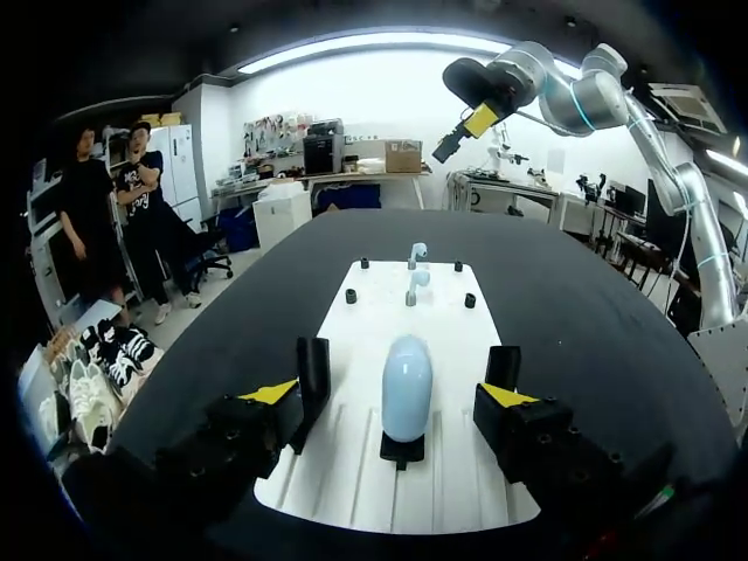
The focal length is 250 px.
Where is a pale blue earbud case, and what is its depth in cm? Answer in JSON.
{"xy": [407, 392], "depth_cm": 9.9}
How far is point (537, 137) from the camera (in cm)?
219.0
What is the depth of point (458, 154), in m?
2.556
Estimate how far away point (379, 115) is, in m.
2.433
